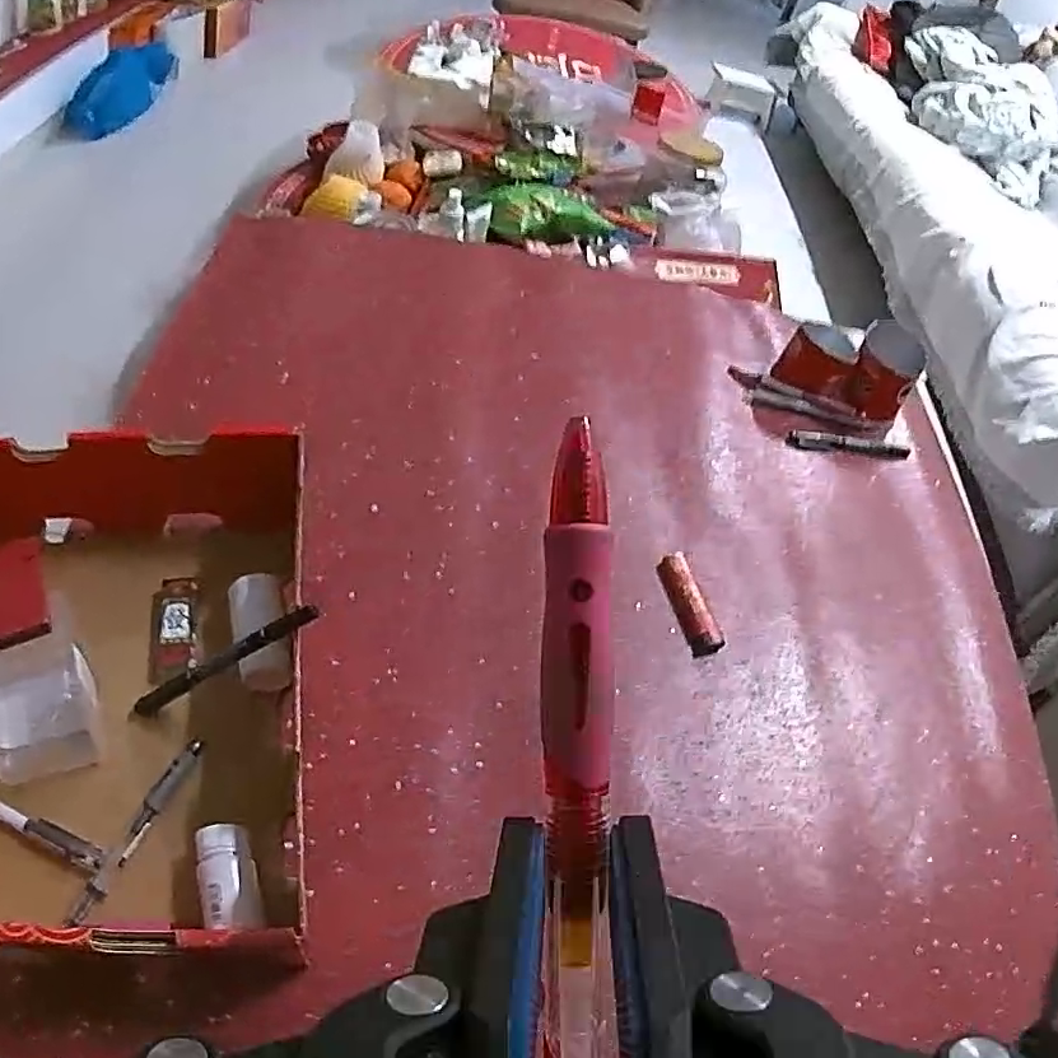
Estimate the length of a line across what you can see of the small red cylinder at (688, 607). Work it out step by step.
True size ≈ 8.3 cm
Opposite edges: (664, 555), (711, 653)
Size in pixels = √((711 − 664)² + (653 − 555)²) = 109 px
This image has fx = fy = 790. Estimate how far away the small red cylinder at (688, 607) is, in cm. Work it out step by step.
Depth = focal length × true size ÷ size in pixels = 790 × 8.3 ÷ 109 = 60.2 cm
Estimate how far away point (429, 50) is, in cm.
107.9
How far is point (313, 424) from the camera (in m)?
0.58
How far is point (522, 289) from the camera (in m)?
0.73
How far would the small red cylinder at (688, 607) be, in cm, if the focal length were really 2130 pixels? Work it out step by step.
Depth = focal length × true size ÷ size in pixels = 2130 × 8.3 ÷ 109 = 162.2 cm
